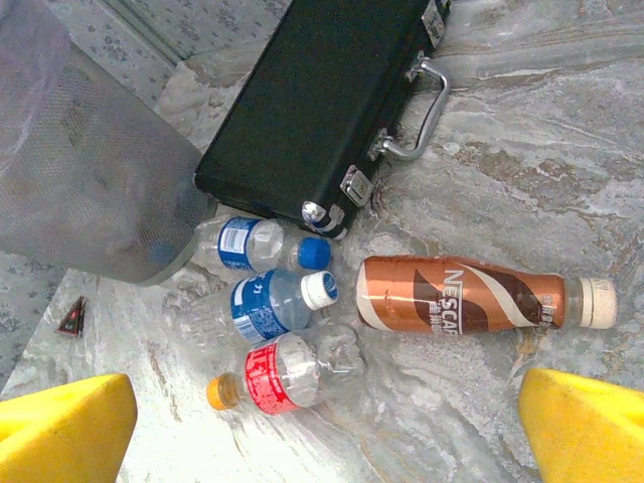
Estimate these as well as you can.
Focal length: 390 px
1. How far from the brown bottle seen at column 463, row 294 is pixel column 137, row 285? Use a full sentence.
The brown bottle seen at column 463, row 294 lies at a distance from pixel column 137, row 285 of about 45.6cm.
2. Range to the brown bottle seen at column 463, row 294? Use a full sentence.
Along the camera's viewing axis, the brown bottle seen at column 463, row 294 is 25.9cm out.
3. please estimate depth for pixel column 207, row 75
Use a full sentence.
Looking through the camera, pixel column 207, row 75 is about 69.8cm away.
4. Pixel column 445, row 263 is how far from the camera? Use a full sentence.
From where the picture was taken, pixel column 445, row 263 is about 27.4cm away.
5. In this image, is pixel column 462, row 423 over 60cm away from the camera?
Nope.
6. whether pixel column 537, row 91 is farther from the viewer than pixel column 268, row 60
Nope.
